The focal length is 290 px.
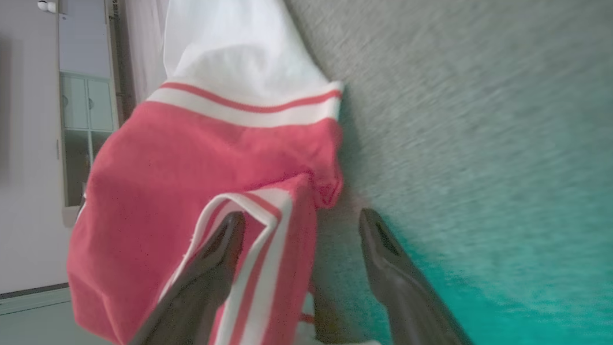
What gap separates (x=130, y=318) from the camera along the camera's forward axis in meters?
0.120

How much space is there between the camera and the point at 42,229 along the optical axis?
1.774 metres

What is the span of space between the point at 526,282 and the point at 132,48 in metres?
2.829

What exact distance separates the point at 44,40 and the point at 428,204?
3.284 meters

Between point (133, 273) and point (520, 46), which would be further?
point (133, 273)

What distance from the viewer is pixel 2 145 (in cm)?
181.6

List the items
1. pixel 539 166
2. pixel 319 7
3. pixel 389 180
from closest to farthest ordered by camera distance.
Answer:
pixel 539 166 → pixel 389 180 → pixel 319 7

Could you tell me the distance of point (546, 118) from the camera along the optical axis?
0.066 m

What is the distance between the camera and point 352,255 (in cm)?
10.9

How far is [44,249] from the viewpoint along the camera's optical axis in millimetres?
1740

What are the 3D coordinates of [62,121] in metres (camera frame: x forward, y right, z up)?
(1.837, -1.633, 0.348)

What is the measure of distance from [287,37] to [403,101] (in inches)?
2.23

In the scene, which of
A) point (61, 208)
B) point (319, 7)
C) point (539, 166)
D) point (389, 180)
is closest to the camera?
point (539, 166)

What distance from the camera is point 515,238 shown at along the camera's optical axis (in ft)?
0.233

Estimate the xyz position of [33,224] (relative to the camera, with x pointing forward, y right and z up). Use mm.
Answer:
(1752, -1820, -340)

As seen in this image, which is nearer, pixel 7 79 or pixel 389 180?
pixel 389 180

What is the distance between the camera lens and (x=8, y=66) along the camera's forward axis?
2028mm

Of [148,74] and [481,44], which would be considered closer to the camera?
[481,44]

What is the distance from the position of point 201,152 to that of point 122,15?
330.2cm

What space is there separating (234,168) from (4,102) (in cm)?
284.7

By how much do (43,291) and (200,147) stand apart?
2.403 m

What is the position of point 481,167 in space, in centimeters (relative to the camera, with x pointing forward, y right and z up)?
(7.6, 4.6, 0.1)

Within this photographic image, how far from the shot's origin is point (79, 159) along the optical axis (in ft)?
6.113
